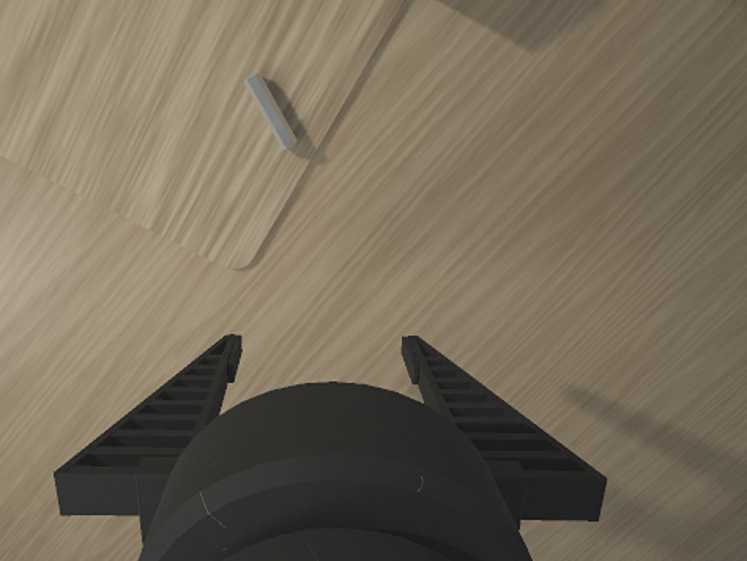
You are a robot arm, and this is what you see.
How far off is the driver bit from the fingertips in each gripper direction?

Move 0.8 inches to the left, 3.4 inches up and 1.5 inches forward.

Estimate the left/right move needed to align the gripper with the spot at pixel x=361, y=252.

It's 0.8 inches to the right.

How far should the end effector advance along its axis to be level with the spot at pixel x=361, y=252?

2.0 inches.

